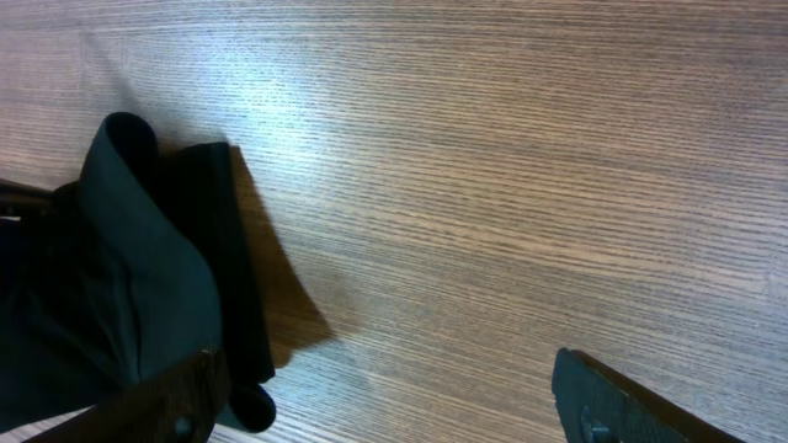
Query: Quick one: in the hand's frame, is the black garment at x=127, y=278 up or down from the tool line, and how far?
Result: down 7.2 centimeters
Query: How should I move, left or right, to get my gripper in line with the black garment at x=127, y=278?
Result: left
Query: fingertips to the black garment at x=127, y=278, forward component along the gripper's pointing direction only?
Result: 14.7 centimeters
